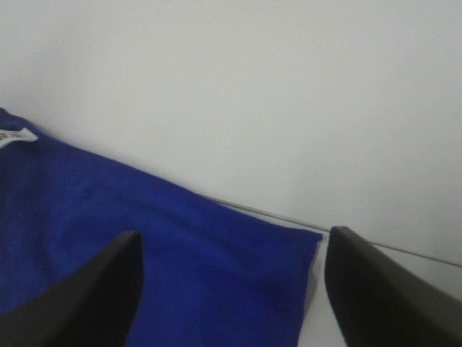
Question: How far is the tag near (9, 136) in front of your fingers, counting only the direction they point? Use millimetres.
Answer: ~190 millimetres

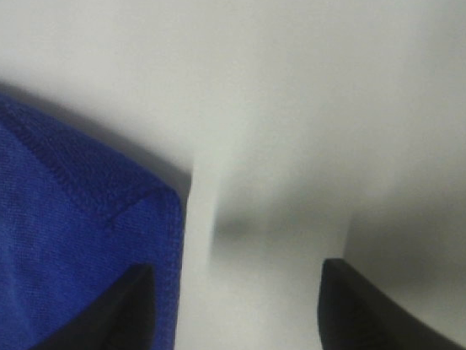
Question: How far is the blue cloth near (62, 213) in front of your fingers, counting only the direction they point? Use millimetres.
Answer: ~57 millimetres

